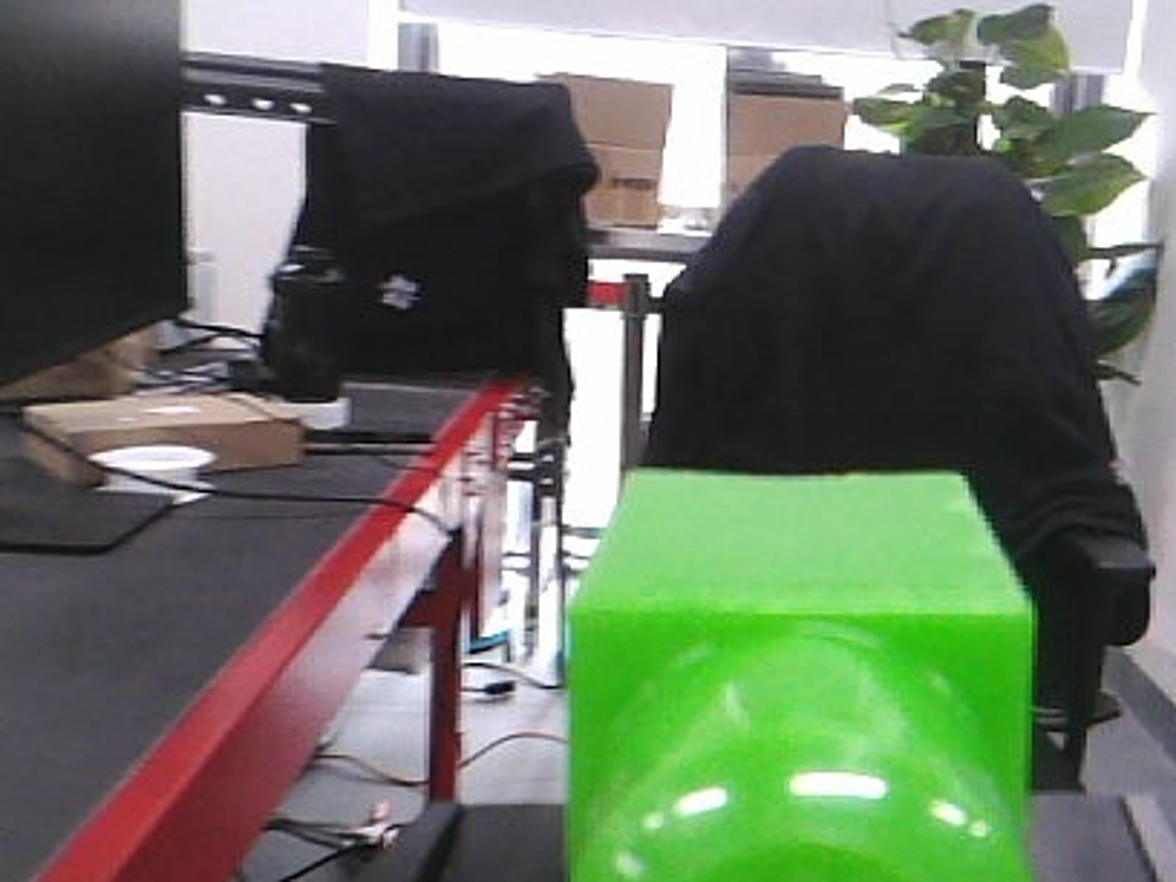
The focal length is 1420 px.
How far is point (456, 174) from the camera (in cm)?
196.9
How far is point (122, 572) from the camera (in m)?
1.146
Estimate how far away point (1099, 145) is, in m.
2.886
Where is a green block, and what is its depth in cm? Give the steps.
Location: (799, 609)
Opposite edges: (566, 854), (1027, 854)
Span in pixels = 1027 - 566 = 461 px
Physical span ~ 2.8 cm
Distance from the camera = focal length * physical span / span in pixels = 1420 * 2.8 / 461 = 8.6 cm
